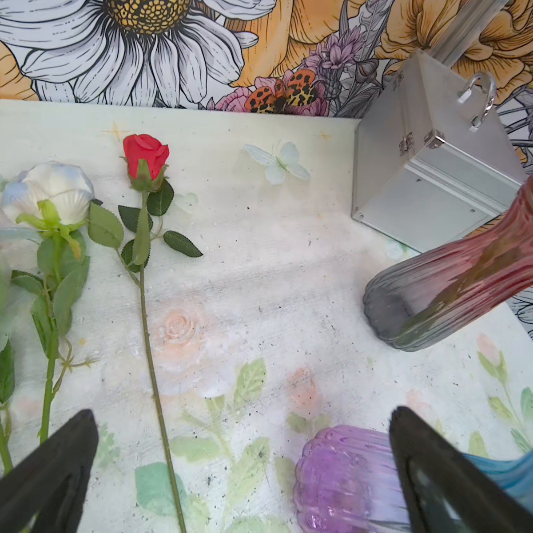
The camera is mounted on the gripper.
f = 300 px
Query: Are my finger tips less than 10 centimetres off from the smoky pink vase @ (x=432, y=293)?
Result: no
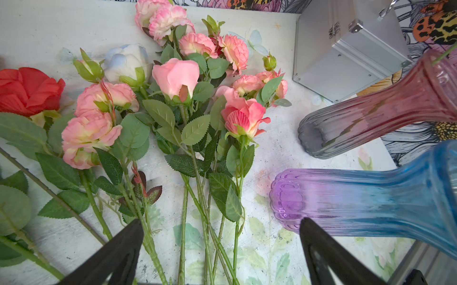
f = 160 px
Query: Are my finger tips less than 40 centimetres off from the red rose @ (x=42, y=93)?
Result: yes
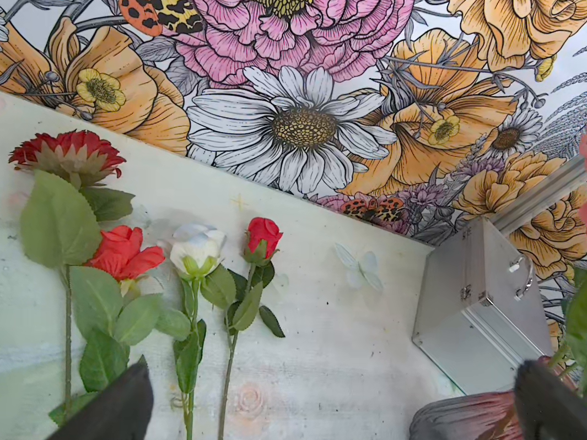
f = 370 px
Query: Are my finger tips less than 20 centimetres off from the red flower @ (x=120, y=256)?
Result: no
